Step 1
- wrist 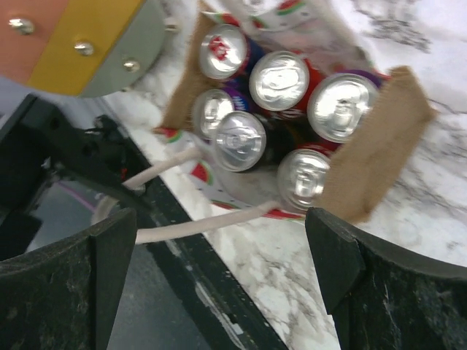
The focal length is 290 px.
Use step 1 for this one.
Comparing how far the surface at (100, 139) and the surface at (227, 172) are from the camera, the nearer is the surface at (227, 172).
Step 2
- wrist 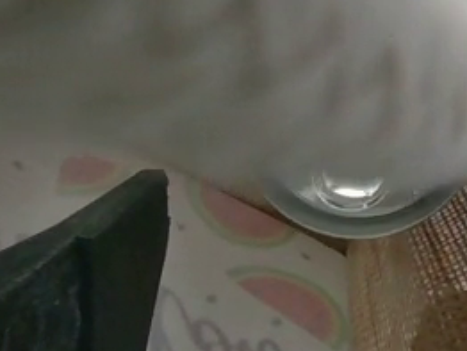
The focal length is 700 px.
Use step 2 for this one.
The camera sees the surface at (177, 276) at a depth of 24.1 cm.
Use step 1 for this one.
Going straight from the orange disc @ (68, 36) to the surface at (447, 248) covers 51.9 cm.
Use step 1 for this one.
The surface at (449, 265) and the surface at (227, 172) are 22.6 cm apart.
